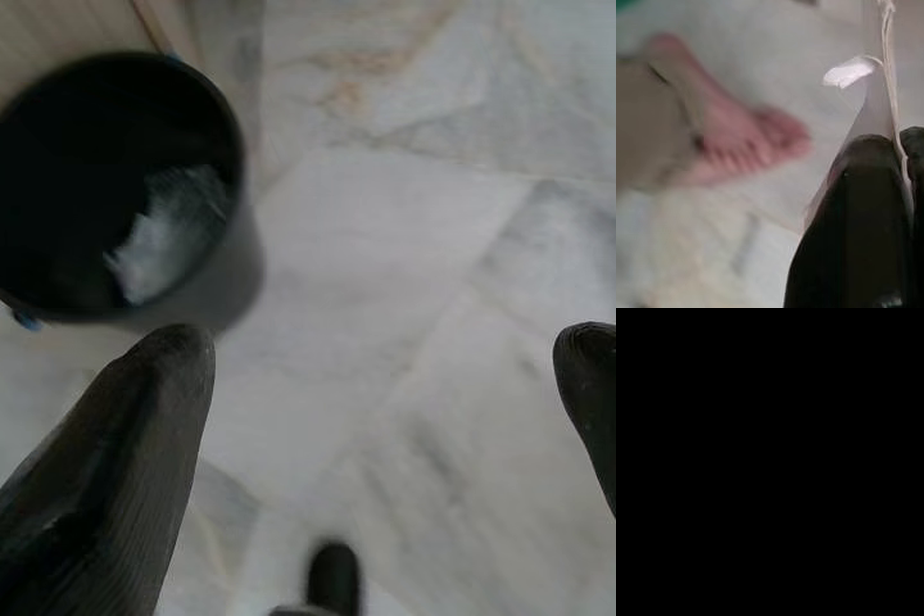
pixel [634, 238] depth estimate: 850 mm
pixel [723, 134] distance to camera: 670 mm
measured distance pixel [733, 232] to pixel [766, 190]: 85 mm
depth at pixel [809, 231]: 68 mm
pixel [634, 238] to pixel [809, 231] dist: 824 mm
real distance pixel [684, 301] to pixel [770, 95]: 353 mm
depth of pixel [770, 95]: 737 mm
